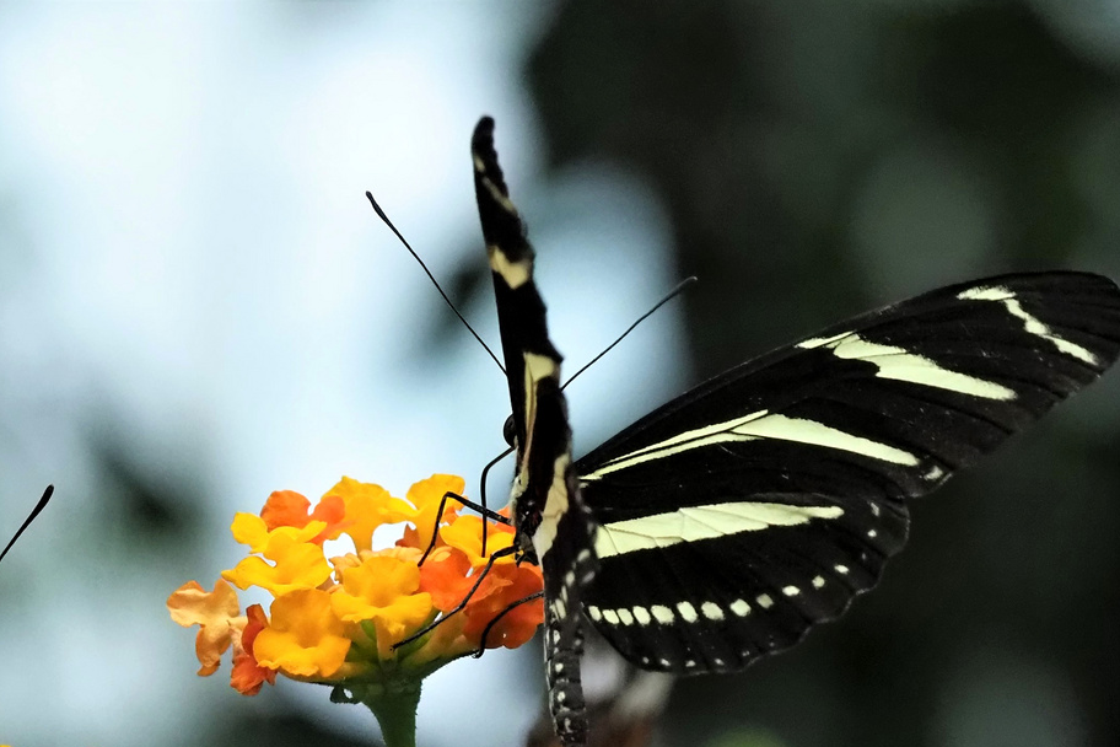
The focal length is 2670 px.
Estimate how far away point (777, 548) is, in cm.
22.8
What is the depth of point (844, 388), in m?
0.223
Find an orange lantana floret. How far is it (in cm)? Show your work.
Position in the image: (360, 589)
Endpoints: (168, 608), (534, 569)
Size in pixels = √((534 - 168)² + (608 - 569)²) = 368 px
Actual size ≈ 2.8 cm
Depth = focal length × actual size / size in pixels = 2670 × 2.8 / 368 = 20.3 cm
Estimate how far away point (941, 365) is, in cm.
21.9
